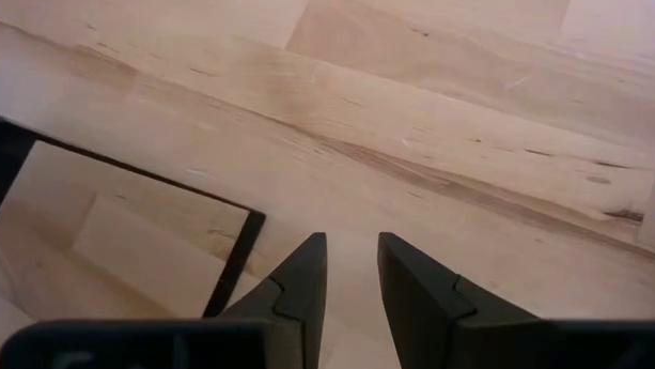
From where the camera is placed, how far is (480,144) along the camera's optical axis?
7.40 inches

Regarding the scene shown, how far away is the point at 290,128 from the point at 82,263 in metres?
0.165

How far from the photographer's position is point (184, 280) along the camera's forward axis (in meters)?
0.208

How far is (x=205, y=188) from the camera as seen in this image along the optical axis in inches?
8.63

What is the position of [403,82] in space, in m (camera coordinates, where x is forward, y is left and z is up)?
(0.206, -0.045, 0.060)

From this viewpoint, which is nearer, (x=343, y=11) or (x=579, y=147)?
(x=579, y=147)

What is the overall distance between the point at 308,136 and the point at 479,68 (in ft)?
0.349

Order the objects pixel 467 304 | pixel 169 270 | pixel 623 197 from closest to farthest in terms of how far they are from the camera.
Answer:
pixel 467 304
pixel 623 197
pixel 169 270

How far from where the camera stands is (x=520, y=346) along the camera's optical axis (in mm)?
43

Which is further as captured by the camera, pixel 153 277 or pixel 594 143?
pixel 153 277

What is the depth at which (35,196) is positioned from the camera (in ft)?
0.814

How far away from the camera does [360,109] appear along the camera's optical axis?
208 mm

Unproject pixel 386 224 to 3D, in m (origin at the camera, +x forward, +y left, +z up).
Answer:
(0.190, -0.032, -0.022)

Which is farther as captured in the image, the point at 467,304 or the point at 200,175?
the point at 200,175

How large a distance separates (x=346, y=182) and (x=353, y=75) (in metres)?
0.068

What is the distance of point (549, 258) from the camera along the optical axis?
0.168m

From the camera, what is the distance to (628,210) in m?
0.166

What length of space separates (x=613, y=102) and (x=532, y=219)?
0.075m

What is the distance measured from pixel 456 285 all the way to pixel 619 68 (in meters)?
0.187

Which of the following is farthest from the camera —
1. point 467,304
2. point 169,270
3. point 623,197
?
point 169,270

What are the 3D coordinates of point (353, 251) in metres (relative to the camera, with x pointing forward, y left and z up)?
(0.190, -0.014, -0.037)

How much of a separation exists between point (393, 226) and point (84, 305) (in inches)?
7.99

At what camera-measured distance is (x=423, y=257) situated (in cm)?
8.8
